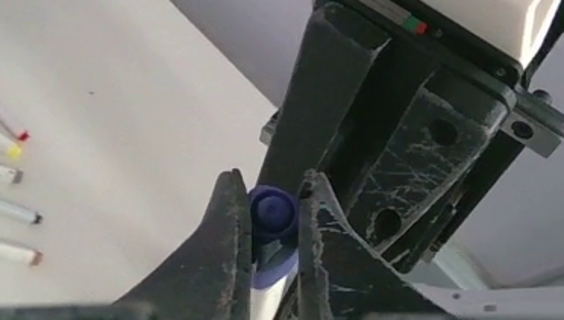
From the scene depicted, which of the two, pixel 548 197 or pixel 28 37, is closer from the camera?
pixel 28 37

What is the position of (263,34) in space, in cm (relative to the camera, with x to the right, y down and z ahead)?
(-2.1, -14.2, 72.3)

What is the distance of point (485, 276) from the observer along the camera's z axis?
0.844 meters

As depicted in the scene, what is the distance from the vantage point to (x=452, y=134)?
164mm

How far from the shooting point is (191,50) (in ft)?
2.075

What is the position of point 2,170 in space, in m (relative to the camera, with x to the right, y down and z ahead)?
(-0.201, 0.007, 0.471)

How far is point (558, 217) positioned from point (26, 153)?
0.591 m

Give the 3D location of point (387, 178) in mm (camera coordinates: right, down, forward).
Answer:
(28, 5, 176)

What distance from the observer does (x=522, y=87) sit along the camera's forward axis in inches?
6.44

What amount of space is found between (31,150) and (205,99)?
181 mm

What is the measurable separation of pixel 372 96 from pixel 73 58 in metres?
0.427

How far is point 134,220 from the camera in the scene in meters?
0.525

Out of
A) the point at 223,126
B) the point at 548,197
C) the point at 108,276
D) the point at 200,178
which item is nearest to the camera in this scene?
the point at 108,276

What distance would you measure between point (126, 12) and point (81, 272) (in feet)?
0.814

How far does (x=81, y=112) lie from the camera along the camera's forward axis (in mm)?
531

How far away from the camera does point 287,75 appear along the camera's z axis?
72.5 centimetres

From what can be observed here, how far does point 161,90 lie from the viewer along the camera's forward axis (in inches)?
23.27

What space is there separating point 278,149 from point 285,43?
56.9 centimetres

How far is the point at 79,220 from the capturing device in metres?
0.495

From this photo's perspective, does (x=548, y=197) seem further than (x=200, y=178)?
Yes

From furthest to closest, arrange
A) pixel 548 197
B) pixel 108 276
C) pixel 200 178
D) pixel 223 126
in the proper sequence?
pixel 548 197
pixel 223 126
pixel 200 178
pixel 108 276

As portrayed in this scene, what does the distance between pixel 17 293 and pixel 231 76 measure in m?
0.297
